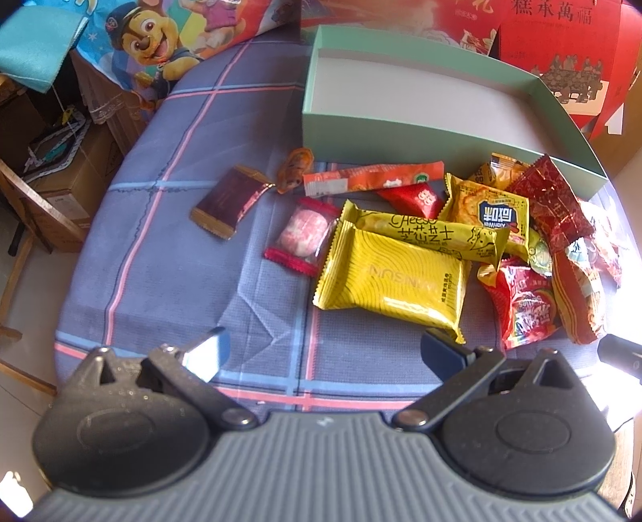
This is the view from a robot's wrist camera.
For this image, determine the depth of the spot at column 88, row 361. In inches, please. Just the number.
2.8
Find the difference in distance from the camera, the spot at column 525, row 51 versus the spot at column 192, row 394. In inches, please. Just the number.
13.5
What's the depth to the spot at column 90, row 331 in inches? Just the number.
7.5
